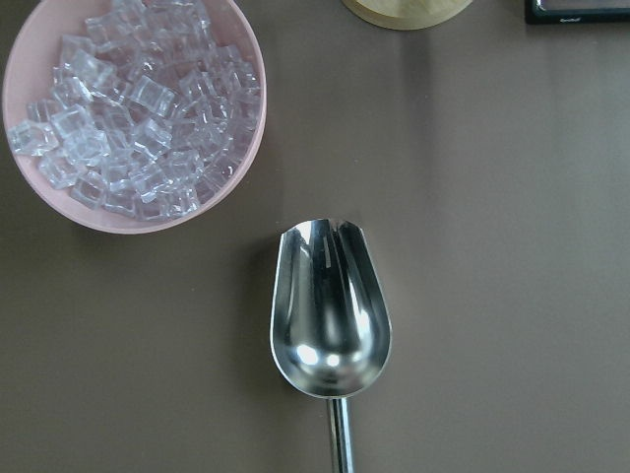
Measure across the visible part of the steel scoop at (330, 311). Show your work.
True span ≈ 16.5 cm
Edges: (330, 220), (330, 424)
Span in the image = 424 - 220 = 204 px
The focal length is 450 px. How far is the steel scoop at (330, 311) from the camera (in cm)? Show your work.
Distance = focal length × true span / span in the image = 450 × 16.5 / 204 = 36.4 cm
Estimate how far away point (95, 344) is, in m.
0.42
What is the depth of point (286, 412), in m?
0.40
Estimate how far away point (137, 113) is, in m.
0.37
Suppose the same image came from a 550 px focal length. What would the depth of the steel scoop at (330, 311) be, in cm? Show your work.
Distance = focal length × true span / span in the image = 550 × 16.5 / 204 = 44.5 cm
